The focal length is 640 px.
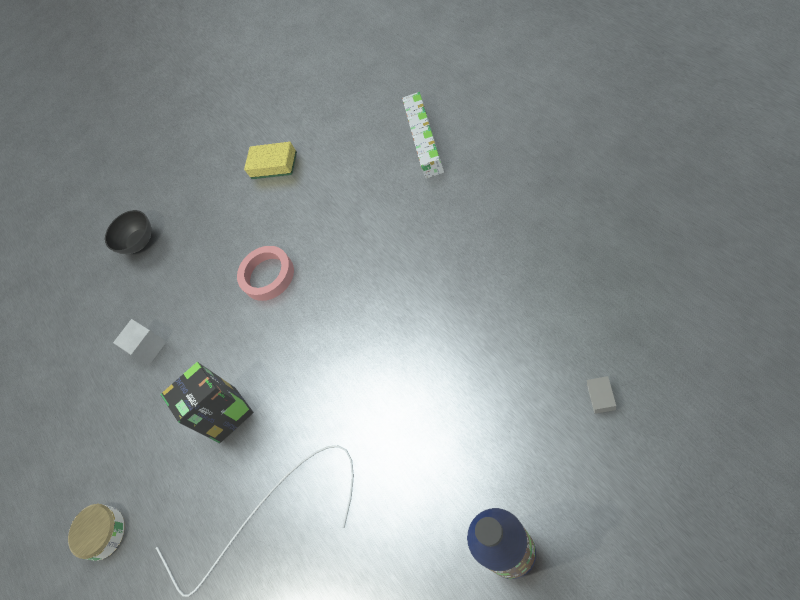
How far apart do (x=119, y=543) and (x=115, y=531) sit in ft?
0.09

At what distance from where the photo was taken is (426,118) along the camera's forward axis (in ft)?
4.04

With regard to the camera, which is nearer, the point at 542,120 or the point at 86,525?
the point at 86,525

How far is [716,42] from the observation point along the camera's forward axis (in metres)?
1.18

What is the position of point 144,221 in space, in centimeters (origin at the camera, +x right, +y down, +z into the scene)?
(-53.9, -16.6, 135.1)

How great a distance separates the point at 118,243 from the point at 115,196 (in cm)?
15.5

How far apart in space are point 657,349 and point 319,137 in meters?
0.80

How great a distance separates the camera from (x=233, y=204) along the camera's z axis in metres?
1.33

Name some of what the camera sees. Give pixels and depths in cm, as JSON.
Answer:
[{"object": "can", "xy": [96, 532], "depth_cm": 102.9}]

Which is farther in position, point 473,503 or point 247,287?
point 247,287

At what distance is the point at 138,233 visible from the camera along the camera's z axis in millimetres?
1359

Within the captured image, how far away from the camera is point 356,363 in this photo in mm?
1079

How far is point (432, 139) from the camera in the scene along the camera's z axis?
120.5 centimetres

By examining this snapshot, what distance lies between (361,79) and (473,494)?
35.89 inches

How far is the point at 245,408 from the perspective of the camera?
41.98 inches

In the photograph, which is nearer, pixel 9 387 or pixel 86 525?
pixel 86 525

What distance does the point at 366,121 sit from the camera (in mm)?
1331

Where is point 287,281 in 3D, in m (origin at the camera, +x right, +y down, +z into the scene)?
(-0.208, -0.034, 1.185)
